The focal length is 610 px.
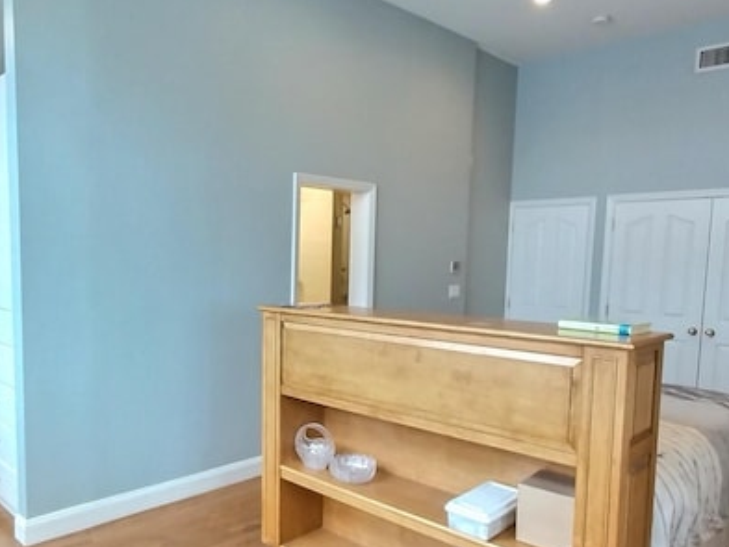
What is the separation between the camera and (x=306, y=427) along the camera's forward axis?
2907mm

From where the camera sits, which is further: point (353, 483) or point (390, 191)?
point (390, 191)

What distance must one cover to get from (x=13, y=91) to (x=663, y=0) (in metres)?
4.62

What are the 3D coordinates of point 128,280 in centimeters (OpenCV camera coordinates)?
(-133, 4, 330)

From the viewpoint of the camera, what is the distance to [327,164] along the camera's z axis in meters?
4.46

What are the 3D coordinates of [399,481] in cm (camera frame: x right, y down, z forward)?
(15, 92, 266)

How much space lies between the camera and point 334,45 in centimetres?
447

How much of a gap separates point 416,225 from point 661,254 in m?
2.18

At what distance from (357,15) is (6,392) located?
139 inches

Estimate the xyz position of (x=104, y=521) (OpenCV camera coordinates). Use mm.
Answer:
(-1450, 1389, 3148)

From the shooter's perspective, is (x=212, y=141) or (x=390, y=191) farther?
(x=390, y=191)

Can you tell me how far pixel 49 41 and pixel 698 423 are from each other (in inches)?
140

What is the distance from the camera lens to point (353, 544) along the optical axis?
2830 millimetres

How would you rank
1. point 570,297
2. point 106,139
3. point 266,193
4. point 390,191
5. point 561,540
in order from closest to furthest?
point 561,540 < point 106,139 < point 266,193 < point 390,191 < point 570,297

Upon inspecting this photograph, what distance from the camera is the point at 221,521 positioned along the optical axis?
10.7 ft

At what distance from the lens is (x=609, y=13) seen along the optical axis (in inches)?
207

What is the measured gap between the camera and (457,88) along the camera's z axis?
562 cm

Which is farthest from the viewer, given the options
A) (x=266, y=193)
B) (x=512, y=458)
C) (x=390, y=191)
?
(x=390, y=191)

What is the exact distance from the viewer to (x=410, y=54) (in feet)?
16.8

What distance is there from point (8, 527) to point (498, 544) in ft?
8.52

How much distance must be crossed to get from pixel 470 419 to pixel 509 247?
4.67 m

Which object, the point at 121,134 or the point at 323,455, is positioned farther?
the point at 121,134

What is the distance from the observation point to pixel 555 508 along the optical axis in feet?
6.71
